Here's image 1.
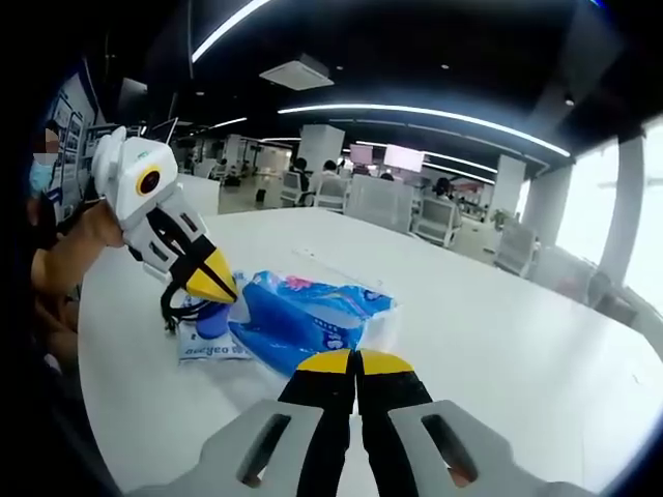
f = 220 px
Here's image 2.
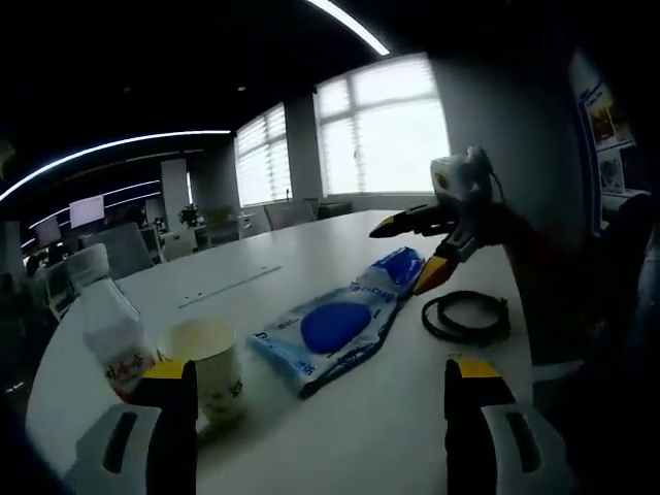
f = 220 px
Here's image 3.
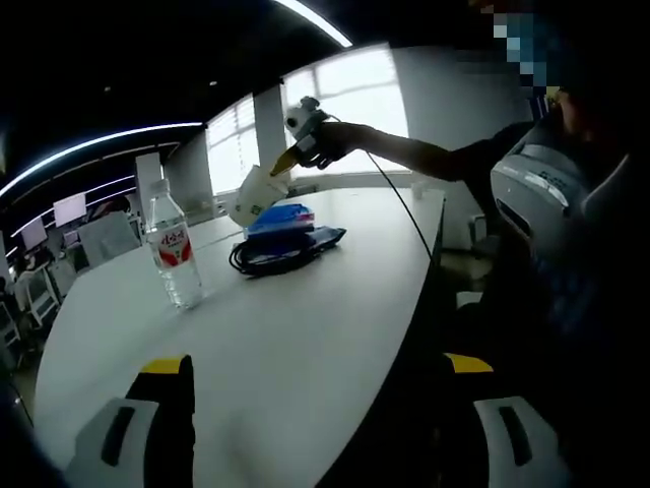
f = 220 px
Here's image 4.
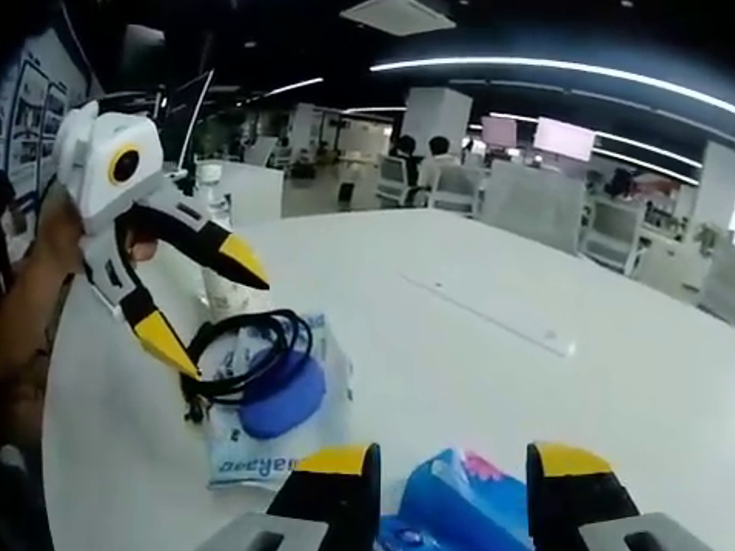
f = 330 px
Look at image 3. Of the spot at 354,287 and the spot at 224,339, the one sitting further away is the spot at 354,287.
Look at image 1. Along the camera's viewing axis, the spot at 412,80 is 8 feet out.
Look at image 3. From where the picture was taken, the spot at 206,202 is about 9 feet away.
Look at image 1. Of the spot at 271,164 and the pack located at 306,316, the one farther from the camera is the spot at 271,164.
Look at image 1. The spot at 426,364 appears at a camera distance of 1 foot.
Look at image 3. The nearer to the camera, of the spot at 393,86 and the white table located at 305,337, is the white table located at 305,337.
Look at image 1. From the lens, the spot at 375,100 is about 11 feet away.
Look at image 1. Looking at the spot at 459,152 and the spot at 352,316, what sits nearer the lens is the spot at 352,316.
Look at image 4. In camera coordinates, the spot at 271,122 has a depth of 17 feet.
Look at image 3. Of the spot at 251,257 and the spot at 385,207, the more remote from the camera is the spot at 385,207.
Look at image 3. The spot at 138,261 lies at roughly 2 feet from the camera.
